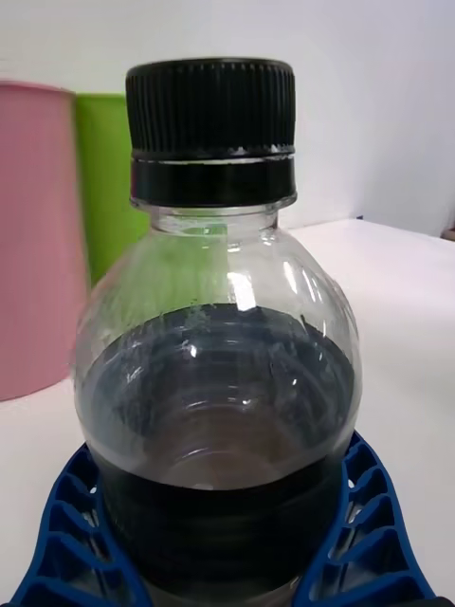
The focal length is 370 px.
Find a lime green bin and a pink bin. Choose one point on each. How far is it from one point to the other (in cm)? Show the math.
Lime green bin: pixel (103, 136), depth ≈ 30.4 cm
Pink bin: pixel (43, 289), depth ≈ 27.6 cm
Difference in the image plane ≈ 13.2 cm
Depth difference = 30.4 − 27.6 = 2.8 cm
Total distance = √(difference in the image plane² + depth difference²) = √(13.2² + 2.8²) = 13.5 cm
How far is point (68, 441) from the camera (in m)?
0.258
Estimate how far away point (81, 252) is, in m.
0.316
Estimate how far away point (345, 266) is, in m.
0.615
